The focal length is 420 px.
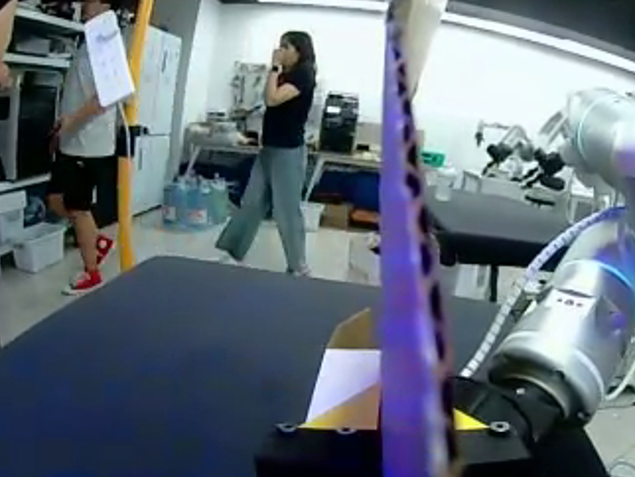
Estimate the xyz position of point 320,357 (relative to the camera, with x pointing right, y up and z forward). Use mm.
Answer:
(1, -144, 490)

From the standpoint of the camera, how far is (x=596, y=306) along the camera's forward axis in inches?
11.50

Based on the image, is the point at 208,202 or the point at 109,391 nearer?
the point at 109,391

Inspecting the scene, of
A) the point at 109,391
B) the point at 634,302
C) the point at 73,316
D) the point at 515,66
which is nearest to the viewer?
the point at 634,302

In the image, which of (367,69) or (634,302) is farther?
(367,69)

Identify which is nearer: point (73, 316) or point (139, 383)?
point (139, 383)

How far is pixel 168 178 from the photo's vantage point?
4.411 meters

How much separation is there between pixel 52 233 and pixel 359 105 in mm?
3481

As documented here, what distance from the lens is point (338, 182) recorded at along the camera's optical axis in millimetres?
4479

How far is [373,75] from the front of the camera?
14.891ft

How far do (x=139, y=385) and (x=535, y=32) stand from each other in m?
5.222

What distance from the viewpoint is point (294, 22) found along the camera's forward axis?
4.563 meters

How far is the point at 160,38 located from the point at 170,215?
6.006ft

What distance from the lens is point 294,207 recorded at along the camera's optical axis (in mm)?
2786

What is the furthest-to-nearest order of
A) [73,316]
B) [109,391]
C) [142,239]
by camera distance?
1. [142,239]
2. [73,316]
3. [109,391]

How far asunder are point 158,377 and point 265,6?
514.6 centimetres

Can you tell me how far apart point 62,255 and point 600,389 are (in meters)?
3.195

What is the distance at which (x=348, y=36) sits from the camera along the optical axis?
4.502 meters

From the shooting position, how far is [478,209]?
1688 mm

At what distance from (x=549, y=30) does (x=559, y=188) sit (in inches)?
77.71

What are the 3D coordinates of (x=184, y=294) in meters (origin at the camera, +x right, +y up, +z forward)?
(-0.212, -0.087, 0.631)

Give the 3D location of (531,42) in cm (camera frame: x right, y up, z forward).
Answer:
(251.7, 244.8, 420.0)

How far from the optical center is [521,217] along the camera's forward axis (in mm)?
1633
